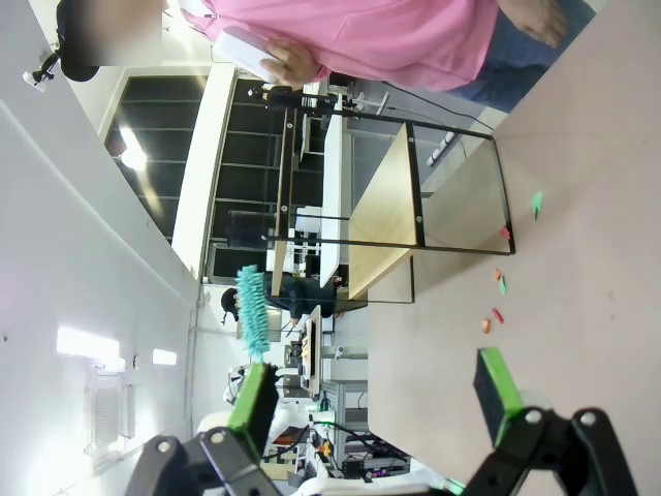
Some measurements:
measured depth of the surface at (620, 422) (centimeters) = 27.1
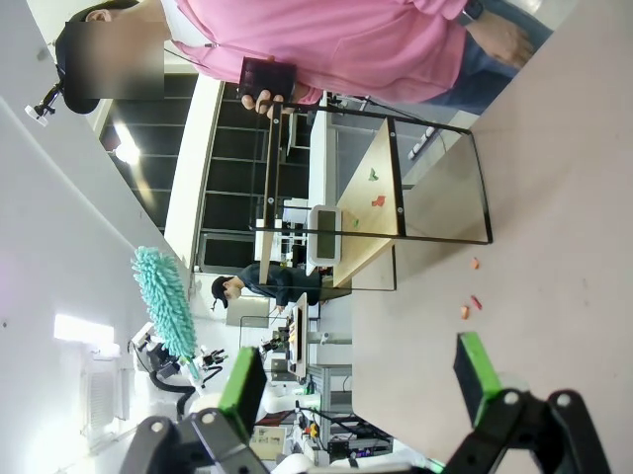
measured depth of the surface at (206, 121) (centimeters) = 511.3
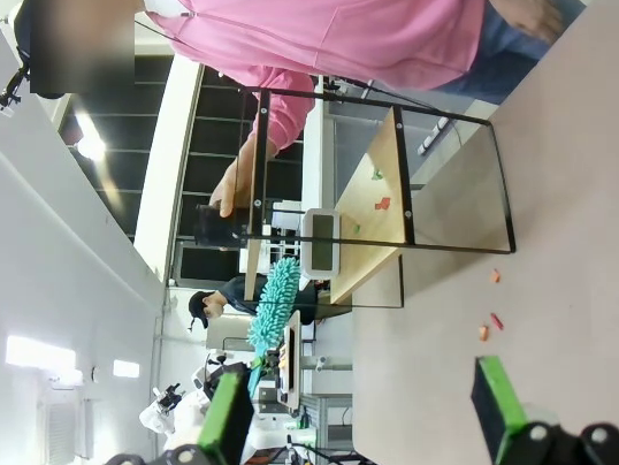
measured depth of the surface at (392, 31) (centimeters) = 60.6
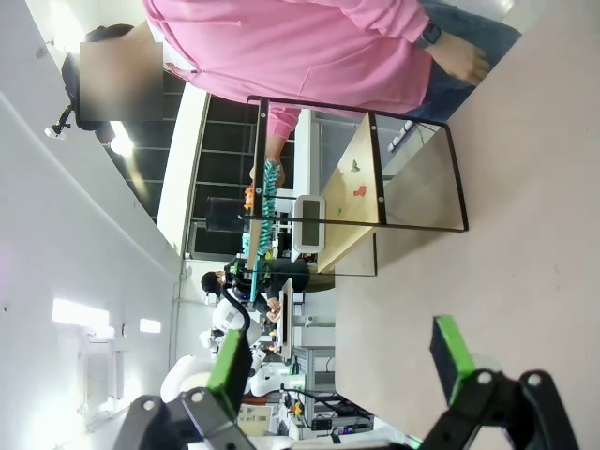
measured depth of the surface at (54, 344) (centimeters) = 219.9
